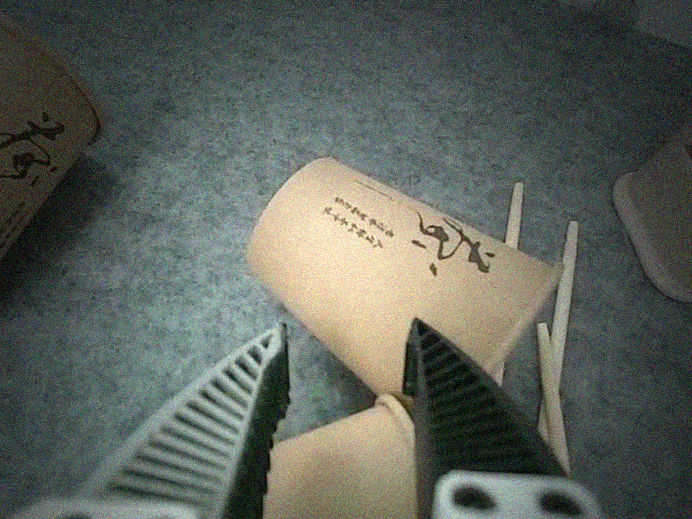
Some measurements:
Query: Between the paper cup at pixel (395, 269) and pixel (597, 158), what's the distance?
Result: 6.9 in.
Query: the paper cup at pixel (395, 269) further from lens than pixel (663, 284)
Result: Nope.
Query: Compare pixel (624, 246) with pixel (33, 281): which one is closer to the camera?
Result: Pixel (33, 281).
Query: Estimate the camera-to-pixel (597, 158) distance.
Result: 10.7 in.
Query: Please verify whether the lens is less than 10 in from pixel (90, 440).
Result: Yep.
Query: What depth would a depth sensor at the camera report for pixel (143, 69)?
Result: 10.1 in.
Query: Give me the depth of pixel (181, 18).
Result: 10.8 in.
